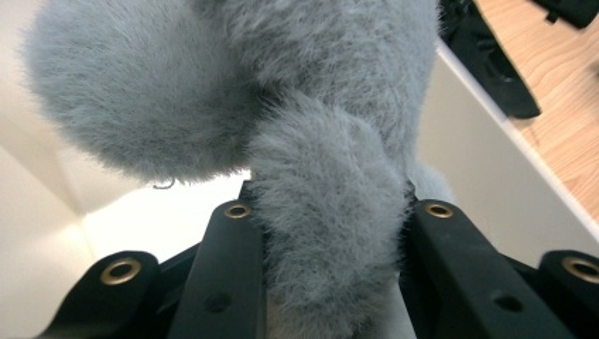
Work out which of pixel 147,199 and the sock seen at 325,233 is closer to the camera. The sock seen at 325,233
Camera-to-pixel 575,129 range, in cm? 35.9 centimetres
What's the distance from my viewpoint to pixel 455,215, in cm? 7.6 centimetres
